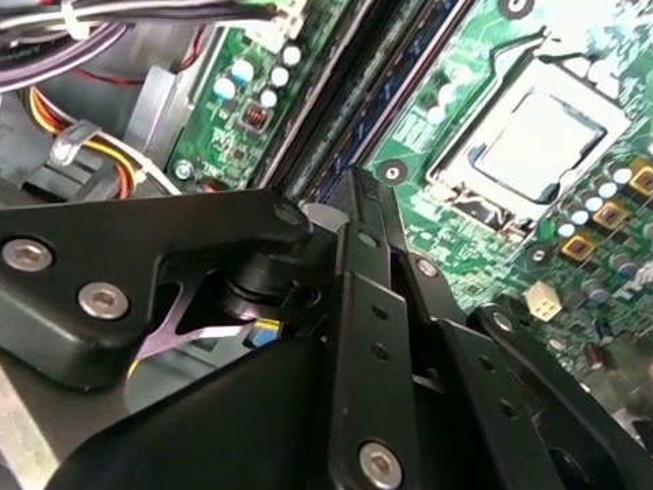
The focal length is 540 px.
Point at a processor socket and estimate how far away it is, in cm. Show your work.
Pixel: (545, 126)
Endpoints: (488, 201), (581, 80)
Size in the image = sqrt((581 - 488)^2 + (201 - 80)^2) = 153 px
True size: about 5.4 cm
Depth = focal length * true size / size in the image = 540 * 5.4 / 153 = 19.1 cm
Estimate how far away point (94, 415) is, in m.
0.071
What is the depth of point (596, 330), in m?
0.254
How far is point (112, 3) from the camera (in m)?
0.136
